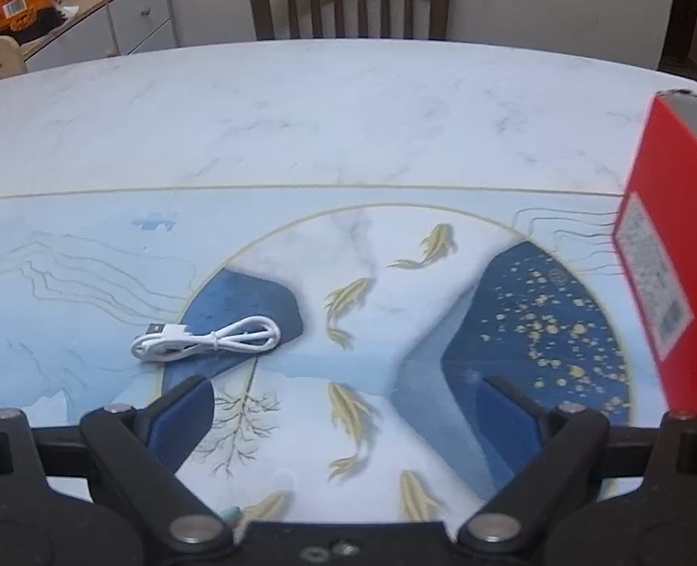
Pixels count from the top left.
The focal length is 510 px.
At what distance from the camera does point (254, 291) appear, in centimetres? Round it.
29 centimeters
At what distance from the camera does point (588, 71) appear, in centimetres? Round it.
50 centimeters
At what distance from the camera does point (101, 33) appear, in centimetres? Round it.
81 centimeters
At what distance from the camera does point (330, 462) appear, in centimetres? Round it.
22 centimeters
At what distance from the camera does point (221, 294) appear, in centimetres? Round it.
29 centimeters
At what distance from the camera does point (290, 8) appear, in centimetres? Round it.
102 centimeters
